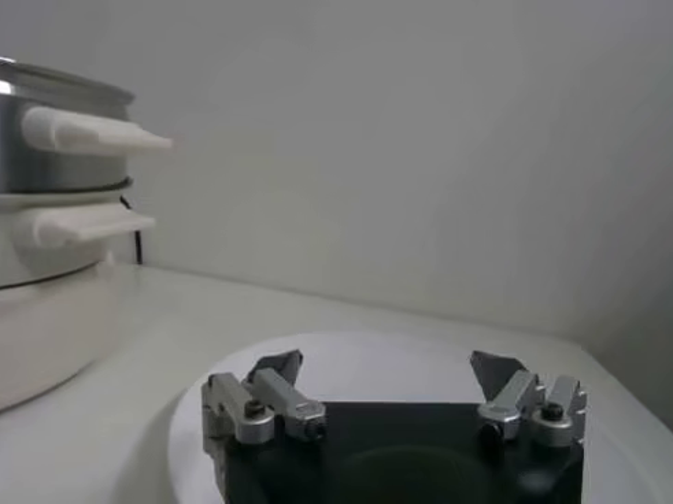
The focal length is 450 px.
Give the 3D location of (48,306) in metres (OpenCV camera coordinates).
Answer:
(-0.195, 0.037, 0.316)

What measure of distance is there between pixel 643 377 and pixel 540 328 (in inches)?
6.61

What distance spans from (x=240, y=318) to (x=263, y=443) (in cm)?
39.5

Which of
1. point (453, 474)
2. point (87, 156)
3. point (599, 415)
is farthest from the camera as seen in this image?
point (599, 415)

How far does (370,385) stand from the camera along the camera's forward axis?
398 millimetres

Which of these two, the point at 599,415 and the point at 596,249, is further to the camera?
the point at 596,249

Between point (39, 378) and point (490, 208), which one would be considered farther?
point (490, 208)

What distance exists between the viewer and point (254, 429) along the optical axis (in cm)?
13.8

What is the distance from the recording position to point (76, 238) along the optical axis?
0.942ft

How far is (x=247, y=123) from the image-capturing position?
59.9 centimetres

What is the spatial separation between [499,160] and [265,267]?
1.143 feet

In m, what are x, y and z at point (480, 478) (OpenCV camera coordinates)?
(0.040, 0.063, 0.122)

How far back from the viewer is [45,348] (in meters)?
0.320

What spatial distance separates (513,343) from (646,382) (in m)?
0.228

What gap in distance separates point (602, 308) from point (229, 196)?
0.535 meters

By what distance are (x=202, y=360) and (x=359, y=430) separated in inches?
11.87

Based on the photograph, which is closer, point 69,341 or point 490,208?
point 69,341

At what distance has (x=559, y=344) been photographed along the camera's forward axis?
23.09 inches

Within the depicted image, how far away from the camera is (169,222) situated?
0.645 meters

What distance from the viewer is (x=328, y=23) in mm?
556

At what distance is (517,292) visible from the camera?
0.602 meters

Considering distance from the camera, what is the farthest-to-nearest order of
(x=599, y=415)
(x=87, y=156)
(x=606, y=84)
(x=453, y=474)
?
(x=606, y=84) > (x=599, y=415) > (x=87, y=156) > (x=453, y=474)

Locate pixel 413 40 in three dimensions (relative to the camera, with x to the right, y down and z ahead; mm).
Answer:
(95, -260, 546)
